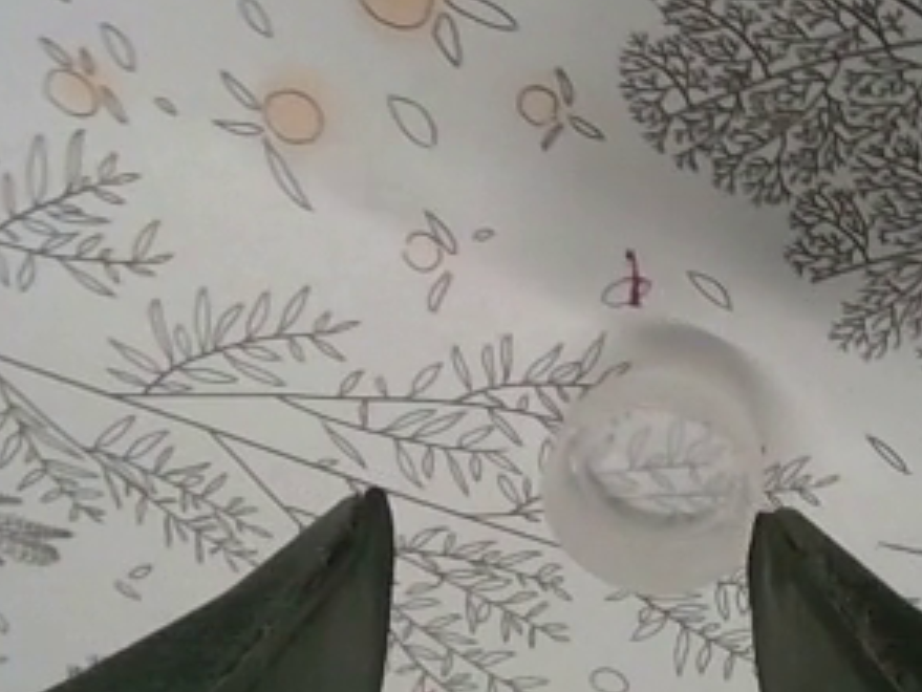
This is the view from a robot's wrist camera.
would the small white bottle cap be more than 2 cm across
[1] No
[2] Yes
2
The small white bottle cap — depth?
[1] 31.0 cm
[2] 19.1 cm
2
